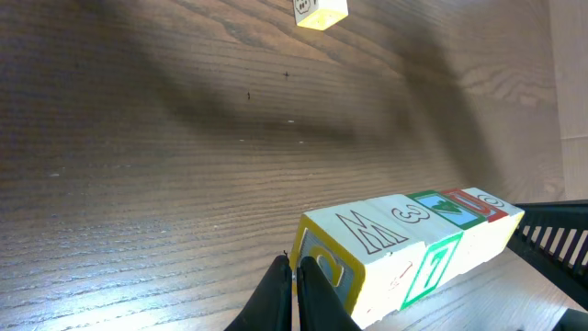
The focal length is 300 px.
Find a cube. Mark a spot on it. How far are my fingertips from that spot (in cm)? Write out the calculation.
Where the fingertips would meet: pixel (293, 272), depth ≈ 9.5 cm
Cube: pixel (317, 13), depth ≈ 22.2 cm
Ahead = object depth - fingertip depth = 22.2 - 9.5 = 12.7 cm
Right of the fingertips ≈ 1.7 cm
Down from the fingertips ≈ -14.8 cm
Distance = √(ahead² + right² + down²) = √(12.7² + 1.7² + (-14.8)²) = 19.6 cm
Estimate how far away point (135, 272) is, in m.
0.16
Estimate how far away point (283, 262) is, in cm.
8.7
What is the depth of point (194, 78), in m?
0.18
